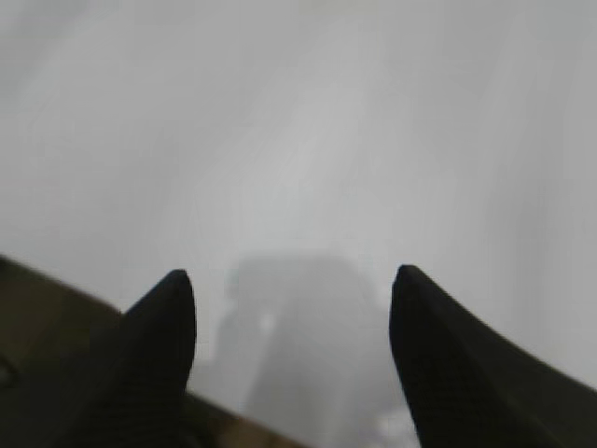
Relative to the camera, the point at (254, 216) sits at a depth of 26.3 cm.
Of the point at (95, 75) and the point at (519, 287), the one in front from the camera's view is the point at (519, 287).
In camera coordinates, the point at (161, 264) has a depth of 25.0 cm.
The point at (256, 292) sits 24.6 cm from the camera.
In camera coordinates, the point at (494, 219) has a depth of 26.5 cm.
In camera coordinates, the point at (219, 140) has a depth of 28.1 cm.
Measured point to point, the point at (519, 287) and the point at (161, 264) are 19.4 cm apart.
